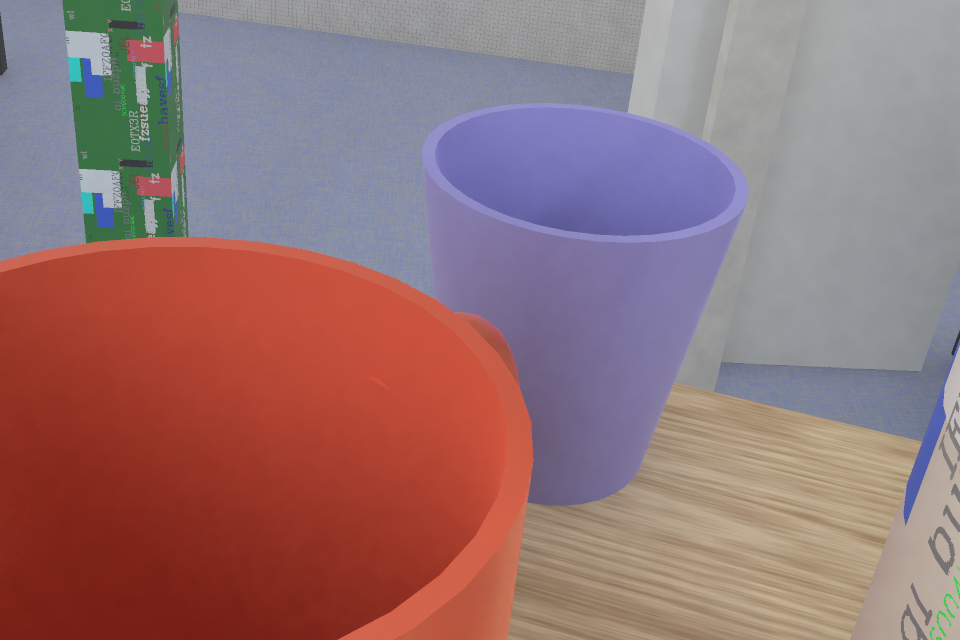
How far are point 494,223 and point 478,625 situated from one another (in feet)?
0.42

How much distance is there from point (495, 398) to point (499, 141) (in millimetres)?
157

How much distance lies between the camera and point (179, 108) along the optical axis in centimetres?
160.8

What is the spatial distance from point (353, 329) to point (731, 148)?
61.88 inches

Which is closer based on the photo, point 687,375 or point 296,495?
point 296,495

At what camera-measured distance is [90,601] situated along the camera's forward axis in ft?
0.65

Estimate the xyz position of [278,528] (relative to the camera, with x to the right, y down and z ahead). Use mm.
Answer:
(-34, 35, 198)

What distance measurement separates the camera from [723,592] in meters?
0.27

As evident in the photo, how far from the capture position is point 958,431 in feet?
0.52

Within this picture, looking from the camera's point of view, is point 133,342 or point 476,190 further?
point 476,190

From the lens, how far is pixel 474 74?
3.11 m

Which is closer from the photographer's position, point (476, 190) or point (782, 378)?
point (476, 190)

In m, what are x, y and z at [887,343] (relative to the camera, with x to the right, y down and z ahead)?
(0.699, 0.040, 2.002)

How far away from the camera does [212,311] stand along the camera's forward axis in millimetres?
176

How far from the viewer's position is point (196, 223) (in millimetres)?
2266

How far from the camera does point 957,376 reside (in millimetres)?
162

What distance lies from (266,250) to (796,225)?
1.79 meters
